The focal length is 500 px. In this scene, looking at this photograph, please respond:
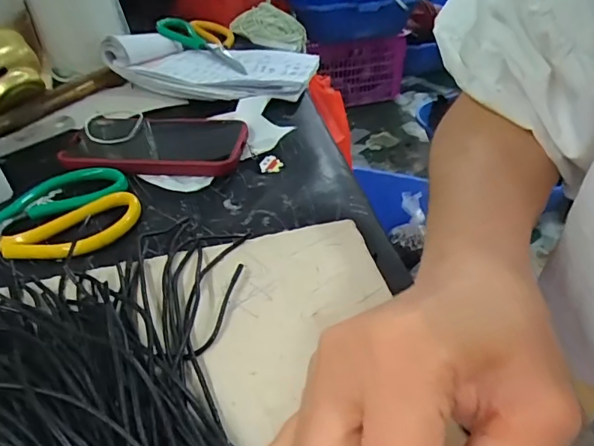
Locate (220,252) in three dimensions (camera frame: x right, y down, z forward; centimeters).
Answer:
(-5.0, 2.0, 33.0)

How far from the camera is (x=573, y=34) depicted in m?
0.248

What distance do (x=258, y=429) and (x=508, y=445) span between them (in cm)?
13.0

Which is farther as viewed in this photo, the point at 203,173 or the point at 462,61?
the point at 203,173

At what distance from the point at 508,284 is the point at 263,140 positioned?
33.2 cm

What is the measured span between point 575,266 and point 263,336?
16.6 centimetres

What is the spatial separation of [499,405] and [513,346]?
0.68 inches

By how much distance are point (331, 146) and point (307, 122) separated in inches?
2.29

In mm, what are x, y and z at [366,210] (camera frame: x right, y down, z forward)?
(55, -10, 397)

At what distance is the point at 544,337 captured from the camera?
151mm

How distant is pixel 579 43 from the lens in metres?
0.246

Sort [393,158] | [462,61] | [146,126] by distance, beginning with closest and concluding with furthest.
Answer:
[462,61] → [146,126] → [393,158]

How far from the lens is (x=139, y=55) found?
585mm

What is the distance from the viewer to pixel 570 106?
25.8cm

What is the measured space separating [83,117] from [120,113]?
0.133 feet

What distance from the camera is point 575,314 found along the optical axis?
250 millimetres

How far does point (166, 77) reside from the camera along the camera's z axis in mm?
556

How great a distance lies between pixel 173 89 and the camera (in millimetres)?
553

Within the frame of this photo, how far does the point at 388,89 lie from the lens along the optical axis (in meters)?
2.446

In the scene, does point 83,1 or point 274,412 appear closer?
point 274,412

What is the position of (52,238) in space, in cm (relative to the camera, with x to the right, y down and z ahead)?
(-18.8, 1.2, 38.5)

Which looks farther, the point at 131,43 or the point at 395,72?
the point at 395,72

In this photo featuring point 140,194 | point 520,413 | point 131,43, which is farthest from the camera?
point 131,43
